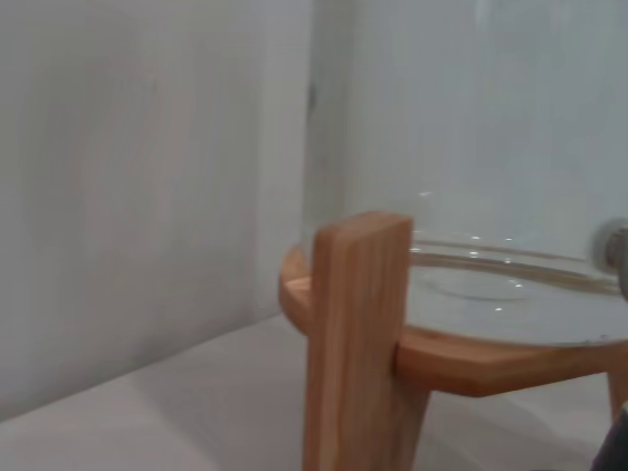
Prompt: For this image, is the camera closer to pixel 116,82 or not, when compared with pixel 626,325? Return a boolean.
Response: false

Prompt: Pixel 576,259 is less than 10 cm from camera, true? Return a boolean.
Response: false

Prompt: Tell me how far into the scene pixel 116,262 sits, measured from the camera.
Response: 38.6 cm

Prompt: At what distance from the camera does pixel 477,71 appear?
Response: 19.9 cm

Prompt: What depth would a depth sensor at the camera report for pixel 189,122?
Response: 40.1 cm

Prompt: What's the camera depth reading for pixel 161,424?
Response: 34.8 cm

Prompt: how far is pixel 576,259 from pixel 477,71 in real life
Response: 7.0 cm

